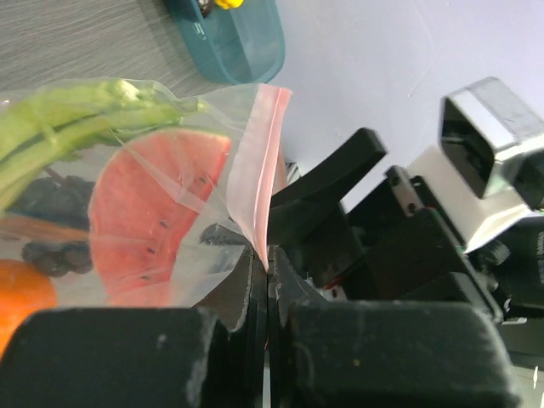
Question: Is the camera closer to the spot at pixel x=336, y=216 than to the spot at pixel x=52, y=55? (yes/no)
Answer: yes

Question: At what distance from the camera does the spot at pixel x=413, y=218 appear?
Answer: I'd estimate 175 mm.

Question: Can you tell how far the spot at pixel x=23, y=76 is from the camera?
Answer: I'd estimate 343 mm.

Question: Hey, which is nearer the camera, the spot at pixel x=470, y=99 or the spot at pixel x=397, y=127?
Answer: The spot at pixel x=470, y=99 sits closer.

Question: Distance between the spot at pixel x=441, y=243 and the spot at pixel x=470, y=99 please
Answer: It's about 68 mm.

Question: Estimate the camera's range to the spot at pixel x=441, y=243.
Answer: Close to 162 mm.

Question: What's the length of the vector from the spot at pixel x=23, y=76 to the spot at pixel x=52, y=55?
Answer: Around 43 mm, point to point.

